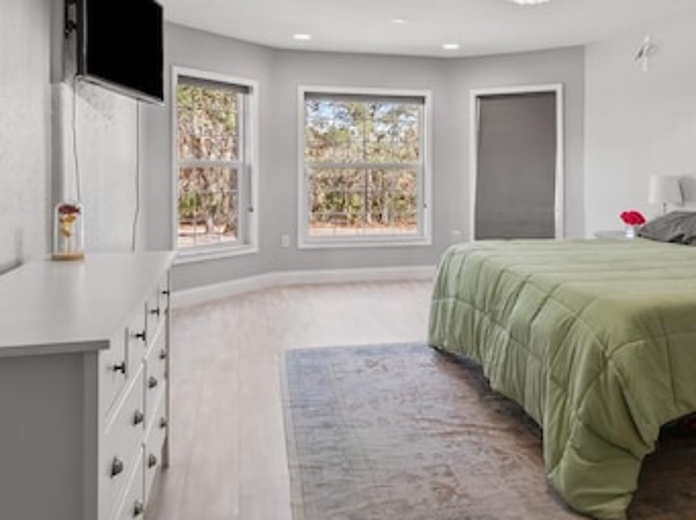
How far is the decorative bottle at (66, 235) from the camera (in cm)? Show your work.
Endpoints: (67, 202), (67, 261)
Actual size: about 22.3 cm
Size in pixels = 261 - 202 = 59 px
Focal length: about 690 px
Depth = focal length * actual size / size in pixels = 690 * 22.3 / 59 = 260.8 cm
